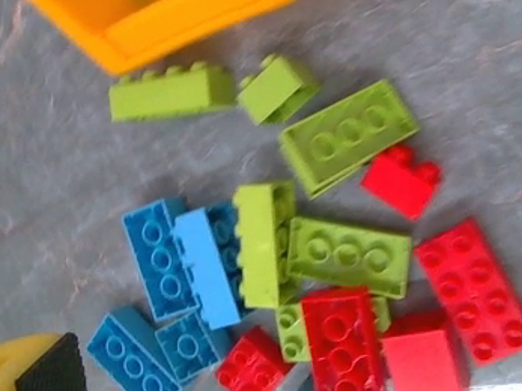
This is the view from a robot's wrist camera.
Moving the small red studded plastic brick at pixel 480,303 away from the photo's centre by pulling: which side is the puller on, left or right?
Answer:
Right
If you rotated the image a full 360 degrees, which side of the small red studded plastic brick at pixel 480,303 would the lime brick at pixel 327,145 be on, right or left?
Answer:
Left
